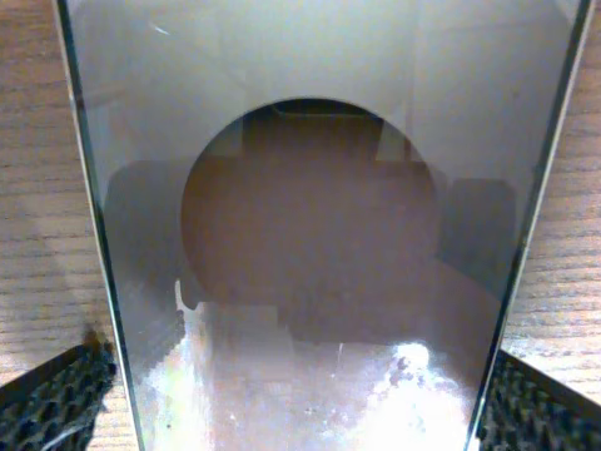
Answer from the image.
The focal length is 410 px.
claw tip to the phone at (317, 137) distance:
5.6 cm
